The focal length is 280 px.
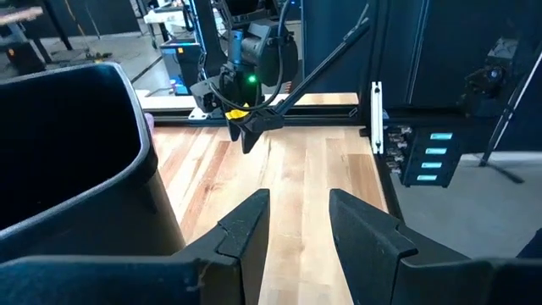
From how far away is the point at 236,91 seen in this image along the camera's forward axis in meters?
0.422

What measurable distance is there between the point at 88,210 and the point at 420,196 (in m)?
1.609

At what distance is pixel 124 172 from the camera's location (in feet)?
0.408

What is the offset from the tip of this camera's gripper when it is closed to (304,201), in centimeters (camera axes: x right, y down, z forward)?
(4.6, 6.3, 37.4)

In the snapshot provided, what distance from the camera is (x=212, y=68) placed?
0.453m

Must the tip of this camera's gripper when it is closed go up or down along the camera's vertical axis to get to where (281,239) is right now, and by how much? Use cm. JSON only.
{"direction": "down", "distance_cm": 11.2}

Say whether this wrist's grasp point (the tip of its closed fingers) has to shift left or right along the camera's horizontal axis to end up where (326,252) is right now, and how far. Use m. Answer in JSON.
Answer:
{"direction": "right", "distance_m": 0.069}

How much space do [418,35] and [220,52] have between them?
1163 millimetres

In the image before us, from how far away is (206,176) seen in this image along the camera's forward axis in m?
0.559

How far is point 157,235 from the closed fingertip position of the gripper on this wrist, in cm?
9.8

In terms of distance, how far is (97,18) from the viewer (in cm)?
424.7

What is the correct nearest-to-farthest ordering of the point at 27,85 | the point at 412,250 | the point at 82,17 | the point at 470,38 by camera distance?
1. the point at 412,250
2. the point at 27,85
3. the point at 470,38
4. the point at 82,17

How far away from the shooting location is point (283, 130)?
0.678 meters

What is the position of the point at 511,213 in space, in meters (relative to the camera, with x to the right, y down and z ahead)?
(1.173, 0.290, 1.327)

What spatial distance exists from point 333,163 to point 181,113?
1.454 ft

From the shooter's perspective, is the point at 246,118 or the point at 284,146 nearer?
the point at 246,118

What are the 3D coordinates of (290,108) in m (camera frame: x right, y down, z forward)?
(0.048, -0.123, 0.721)

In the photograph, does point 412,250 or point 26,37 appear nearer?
point 412,250

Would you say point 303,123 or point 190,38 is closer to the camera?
point 303,123

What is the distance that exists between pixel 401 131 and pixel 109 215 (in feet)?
2.206

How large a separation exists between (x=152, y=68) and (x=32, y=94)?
373.8 cm

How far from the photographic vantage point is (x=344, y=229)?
87 millimetres

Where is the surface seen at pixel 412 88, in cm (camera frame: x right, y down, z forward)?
(71.6, -34.1, 140.1)

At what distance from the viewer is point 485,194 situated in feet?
4.704

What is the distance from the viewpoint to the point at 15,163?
272 mm

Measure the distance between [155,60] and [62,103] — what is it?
4.015m

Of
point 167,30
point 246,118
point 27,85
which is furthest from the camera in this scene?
point 167,30
